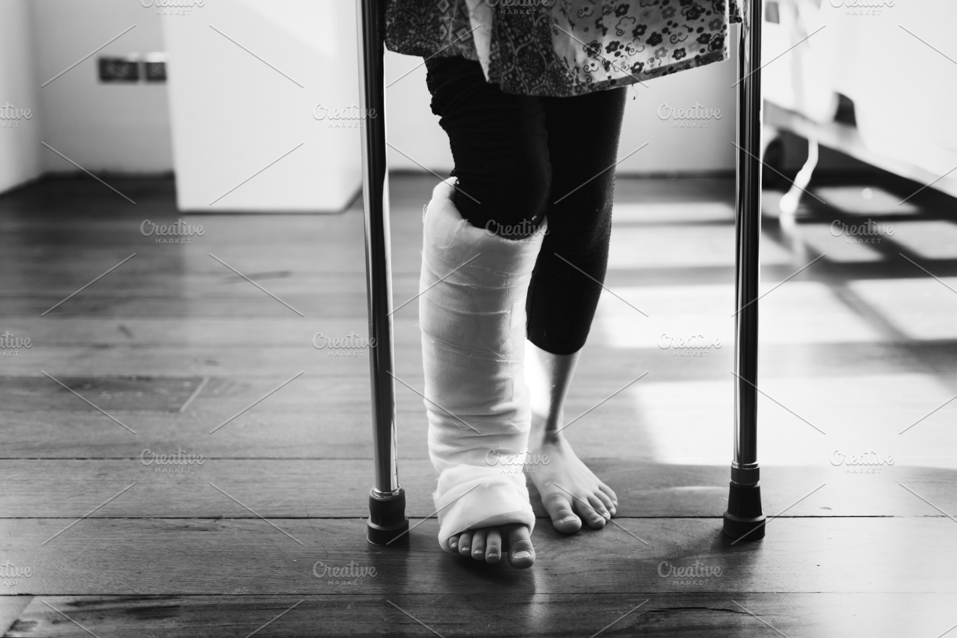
Along its longest axis, how long is the electrical wall outlet near (x=134, y=68)?
(a) 0.01 meters
(b) 0.06 meters
(c) 0.13 meters
(d) 0.03 meters
c
What's the depth of the electrical wall outlet near (x=134, y=68) in this frame?
(a) 5.93 meters
(b) 1.28 meters
(c) 2.76 meters
c
